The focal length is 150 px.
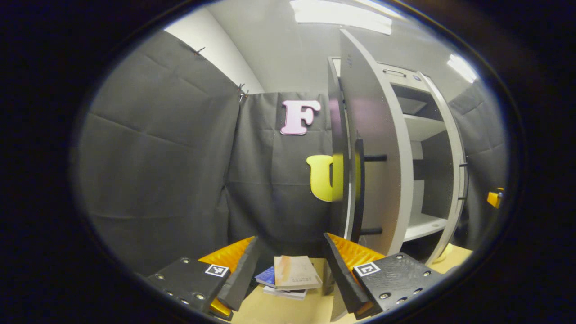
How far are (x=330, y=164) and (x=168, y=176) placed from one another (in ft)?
2.142

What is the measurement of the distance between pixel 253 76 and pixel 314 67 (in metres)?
0.655

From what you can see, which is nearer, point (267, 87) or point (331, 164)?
point (331, 164)

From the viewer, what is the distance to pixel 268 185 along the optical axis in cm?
65.0

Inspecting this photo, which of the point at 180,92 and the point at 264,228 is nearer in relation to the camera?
the point at 180,92

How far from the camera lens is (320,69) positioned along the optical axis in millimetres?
1143

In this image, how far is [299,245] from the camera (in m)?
0.599

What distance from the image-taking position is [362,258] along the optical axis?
71 millimetres

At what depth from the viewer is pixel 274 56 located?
1033 mm

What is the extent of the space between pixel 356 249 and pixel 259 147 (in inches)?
25.44

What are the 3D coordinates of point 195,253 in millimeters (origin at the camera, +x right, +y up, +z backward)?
(-418, -459, -430)

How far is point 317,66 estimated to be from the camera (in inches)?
43.80

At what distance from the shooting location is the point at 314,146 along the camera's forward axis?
0.645m

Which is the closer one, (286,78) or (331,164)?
(331,164)

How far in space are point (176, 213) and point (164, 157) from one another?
0.791ft

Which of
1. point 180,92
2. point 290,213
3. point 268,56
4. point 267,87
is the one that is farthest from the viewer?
point 267,87

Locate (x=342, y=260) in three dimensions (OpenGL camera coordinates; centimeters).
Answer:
(3.9, -7.8, -7.6)

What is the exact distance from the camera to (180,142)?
17.04 inches

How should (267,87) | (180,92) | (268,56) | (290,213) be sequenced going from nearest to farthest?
(180,92), (290,213), (268,56), (267,87)

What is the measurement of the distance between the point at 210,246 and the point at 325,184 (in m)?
0.652

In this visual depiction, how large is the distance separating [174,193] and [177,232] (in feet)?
0.607

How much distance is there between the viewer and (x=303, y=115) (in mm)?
669

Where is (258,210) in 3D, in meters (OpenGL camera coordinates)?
(-0.142, -0.249, -0.641)
